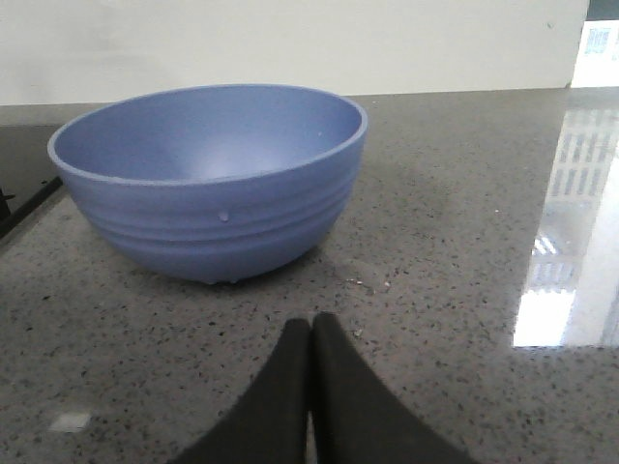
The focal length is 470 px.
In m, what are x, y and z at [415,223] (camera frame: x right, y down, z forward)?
(0.062, 0.001, 0.289)

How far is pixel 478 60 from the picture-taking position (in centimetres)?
53.1

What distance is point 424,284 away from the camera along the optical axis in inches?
9.31

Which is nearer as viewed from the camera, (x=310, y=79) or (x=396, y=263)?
(x=396, y=263)

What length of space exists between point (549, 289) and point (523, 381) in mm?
65

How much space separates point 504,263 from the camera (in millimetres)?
250

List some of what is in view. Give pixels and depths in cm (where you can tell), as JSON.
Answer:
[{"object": "grey stone counter", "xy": [464, 251], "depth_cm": 26.1}, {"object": "light blue bowl", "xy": [214, 178]}]

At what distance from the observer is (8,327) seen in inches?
8.64

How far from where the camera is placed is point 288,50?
530 mm

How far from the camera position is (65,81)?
0.552 metres

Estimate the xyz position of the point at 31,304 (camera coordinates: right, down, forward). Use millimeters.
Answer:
(-138, 41, 233)

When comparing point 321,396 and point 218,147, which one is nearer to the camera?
point 321,396

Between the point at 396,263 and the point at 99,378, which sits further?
the point at 396,263

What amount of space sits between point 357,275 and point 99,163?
149 millimetres

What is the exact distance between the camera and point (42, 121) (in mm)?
502

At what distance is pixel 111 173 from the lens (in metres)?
0.263

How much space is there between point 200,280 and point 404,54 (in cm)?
40.5

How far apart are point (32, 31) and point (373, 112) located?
1.267 feet
